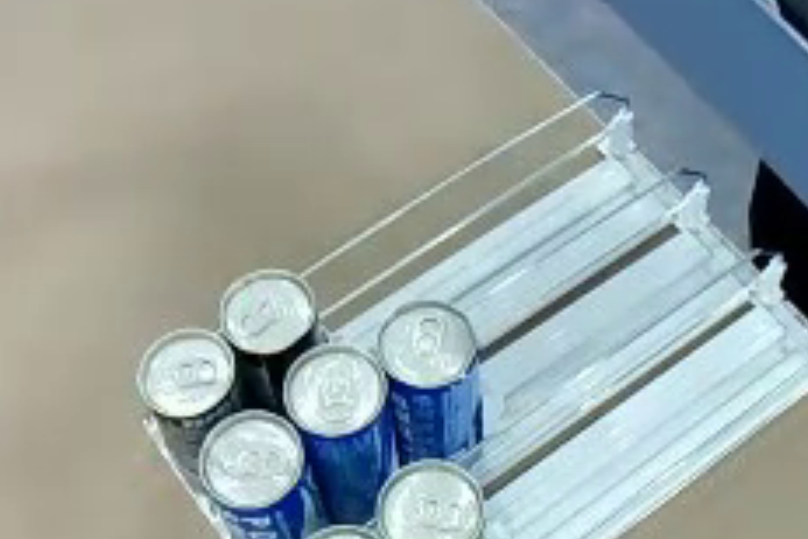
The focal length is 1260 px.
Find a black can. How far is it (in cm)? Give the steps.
Pixel: (271, 323)
Edge pixels: (229, 339), (316, 339)
Size in pixels = 316 - 229 = 87 px
Physical size: about 4.6 cm
Depth = focal length * physical size / size in pixels = 1260 * 4.6 / 87 = 66.6 cm
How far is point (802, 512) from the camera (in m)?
0.76
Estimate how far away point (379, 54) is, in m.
0.89
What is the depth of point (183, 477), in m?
0.73
